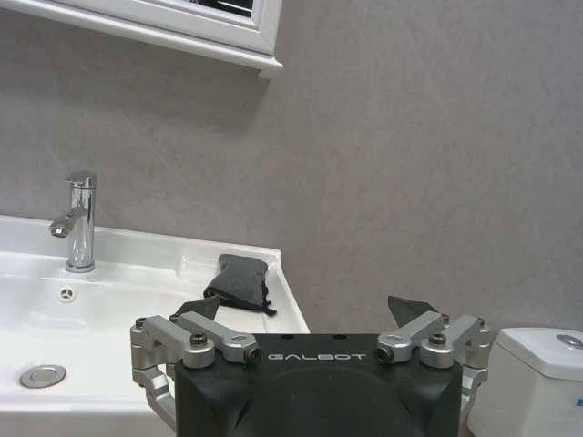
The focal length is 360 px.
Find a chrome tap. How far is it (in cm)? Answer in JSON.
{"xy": [86, 181], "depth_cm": 62.2}
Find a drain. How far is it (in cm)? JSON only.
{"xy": [49, 377], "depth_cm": 50.5}
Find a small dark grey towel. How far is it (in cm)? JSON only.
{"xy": [240, 286], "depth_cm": 64.5}
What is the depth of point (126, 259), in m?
0.726
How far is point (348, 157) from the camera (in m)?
0.802
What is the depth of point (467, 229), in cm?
90.4
